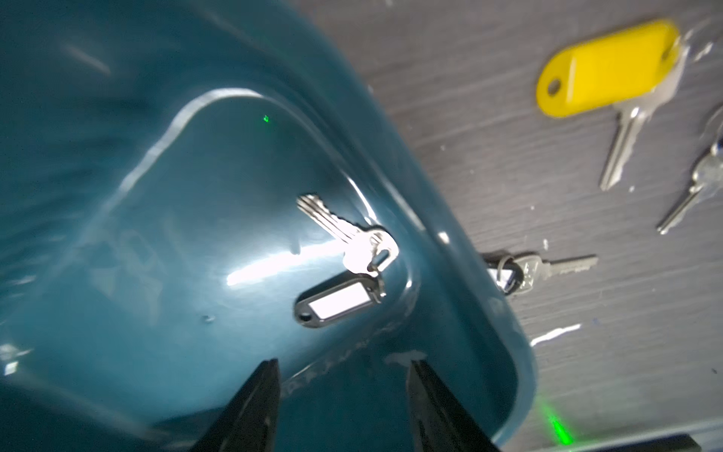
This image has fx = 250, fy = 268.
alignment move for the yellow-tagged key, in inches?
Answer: Right: 3.6 inches; up: 3.7 inches.
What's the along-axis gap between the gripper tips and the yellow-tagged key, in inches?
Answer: Approx. 1.7 inches.
